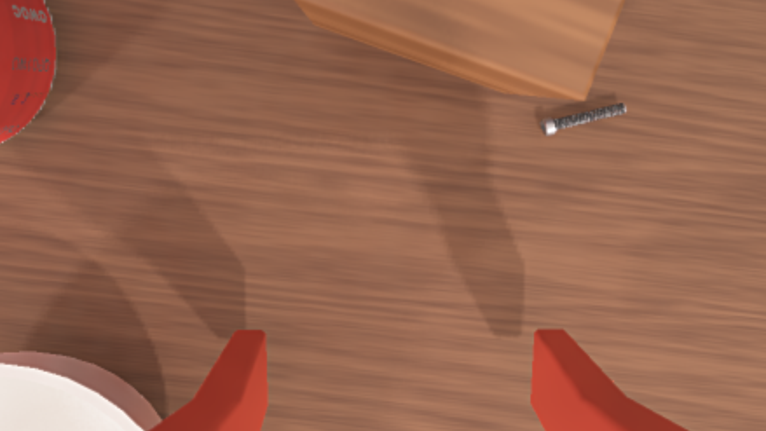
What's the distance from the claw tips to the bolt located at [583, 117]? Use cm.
7.8 cm.

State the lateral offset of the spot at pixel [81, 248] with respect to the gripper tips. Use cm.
Left by 8.4 cm.

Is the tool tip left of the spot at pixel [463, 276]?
Yes.

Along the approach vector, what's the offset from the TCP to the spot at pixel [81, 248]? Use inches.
0.6 in.

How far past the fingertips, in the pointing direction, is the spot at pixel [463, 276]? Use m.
0.015 m.

